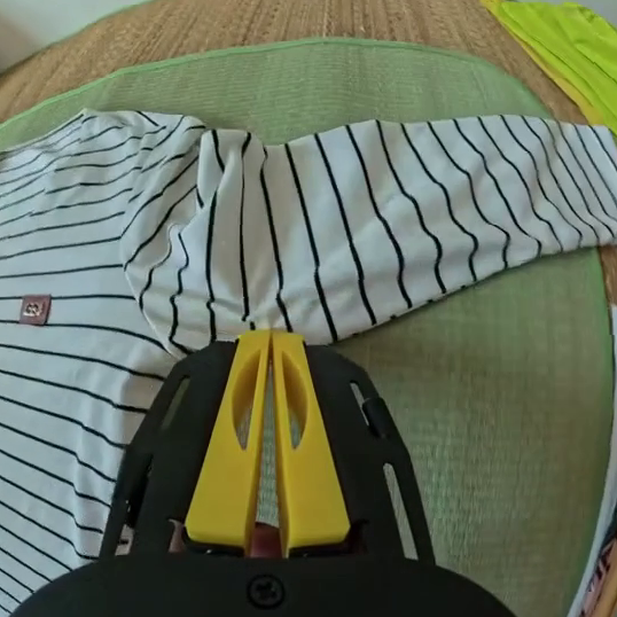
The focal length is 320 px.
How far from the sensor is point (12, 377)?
0.205 meters

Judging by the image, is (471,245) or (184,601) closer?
(184,601)

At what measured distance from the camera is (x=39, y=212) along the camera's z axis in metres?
0.260

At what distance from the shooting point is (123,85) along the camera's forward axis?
32.4 centimetres

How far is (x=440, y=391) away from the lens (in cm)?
18.8

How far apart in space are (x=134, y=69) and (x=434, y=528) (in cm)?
58.4

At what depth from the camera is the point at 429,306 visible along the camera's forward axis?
205 mm

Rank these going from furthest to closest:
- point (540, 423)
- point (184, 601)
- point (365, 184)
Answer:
1. point (365, 184)
2. point (540, 423)
3. point (184, 601)

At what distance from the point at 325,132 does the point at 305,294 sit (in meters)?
0.147

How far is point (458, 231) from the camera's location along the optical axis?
21.4 cm

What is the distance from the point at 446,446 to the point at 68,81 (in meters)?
0.688

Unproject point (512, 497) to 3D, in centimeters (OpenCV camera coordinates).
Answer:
(13.5, 11.4, 16.2)

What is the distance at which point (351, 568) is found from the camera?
45 millimetres

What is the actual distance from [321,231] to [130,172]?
19.3 centimetres

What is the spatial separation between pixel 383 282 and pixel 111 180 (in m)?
0.265

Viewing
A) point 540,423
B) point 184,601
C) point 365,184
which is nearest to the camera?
point 184,601

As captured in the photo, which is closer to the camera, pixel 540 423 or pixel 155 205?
pixel 540 423

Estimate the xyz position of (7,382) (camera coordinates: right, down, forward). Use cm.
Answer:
(-27.2, 6.1, 20.4)

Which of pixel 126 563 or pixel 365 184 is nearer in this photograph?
pixel 126 563

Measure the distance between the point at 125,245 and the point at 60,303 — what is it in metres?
0.081

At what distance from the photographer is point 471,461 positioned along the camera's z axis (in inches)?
6.79

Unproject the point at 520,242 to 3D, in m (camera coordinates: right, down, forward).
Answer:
(0.155, -0.050, 0.209)

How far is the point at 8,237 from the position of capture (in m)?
0.259
